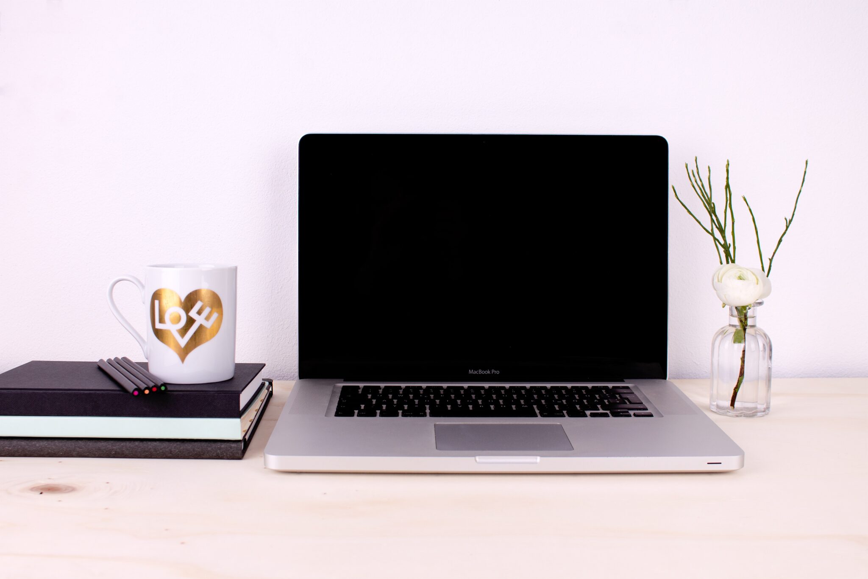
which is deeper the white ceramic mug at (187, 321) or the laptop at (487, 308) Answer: laptop
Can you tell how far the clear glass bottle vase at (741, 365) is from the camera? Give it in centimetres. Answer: 65.9
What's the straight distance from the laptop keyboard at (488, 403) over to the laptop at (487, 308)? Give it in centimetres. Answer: 10.2
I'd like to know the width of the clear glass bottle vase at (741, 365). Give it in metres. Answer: 0.054
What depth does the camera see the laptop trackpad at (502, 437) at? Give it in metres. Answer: 0.555
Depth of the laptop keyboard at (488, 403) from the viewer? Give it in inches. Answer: 24.8
